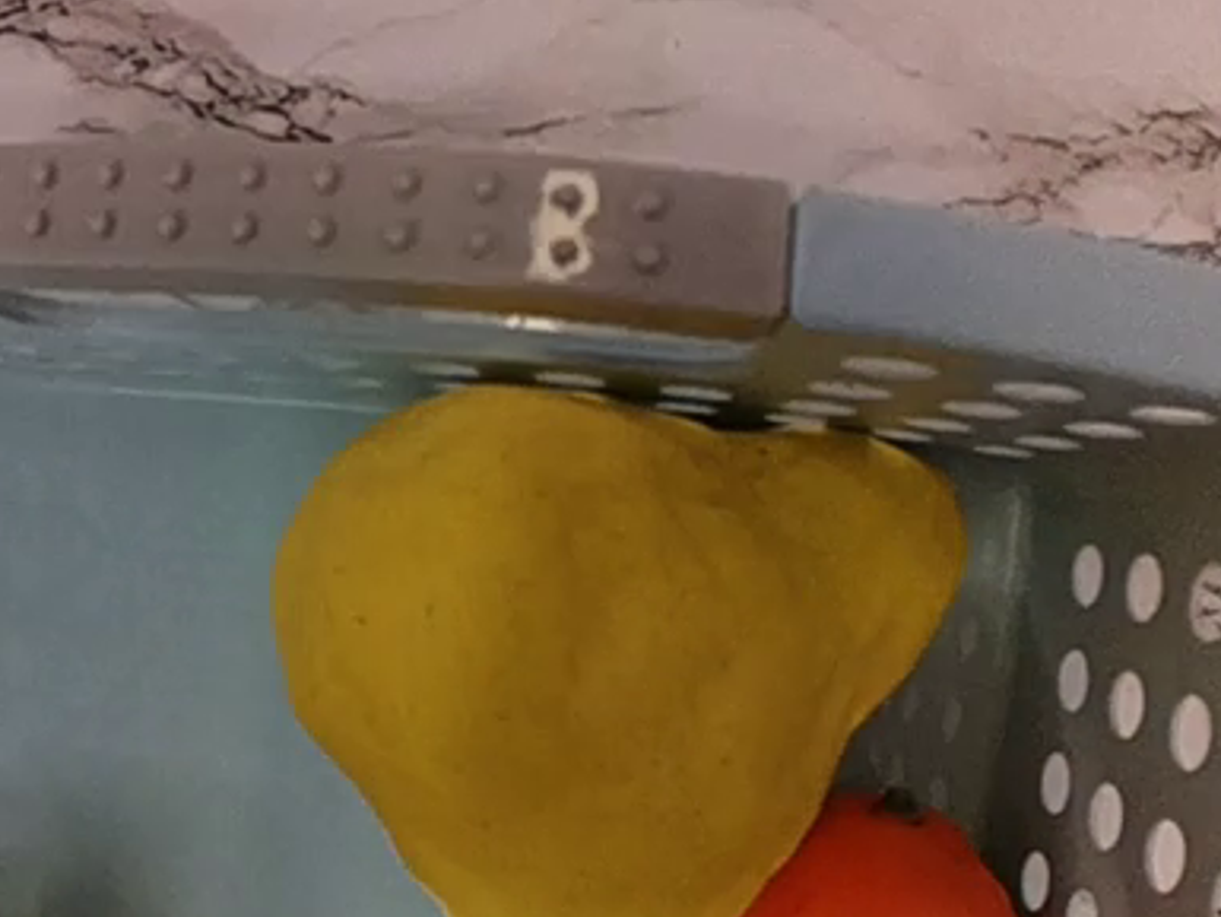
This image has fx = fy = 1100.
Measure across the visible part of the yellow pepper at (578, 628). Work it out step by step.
Real size ≈ 5.8 cm
Opposite edges: (416, 880), (707, 430)
Size in the image = √((707 − 416)² + (880 − 430)²) = 536 px
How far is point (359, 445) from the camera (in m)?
0.119
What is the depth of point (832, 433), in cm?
13.3
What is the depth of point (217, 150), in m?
0.083
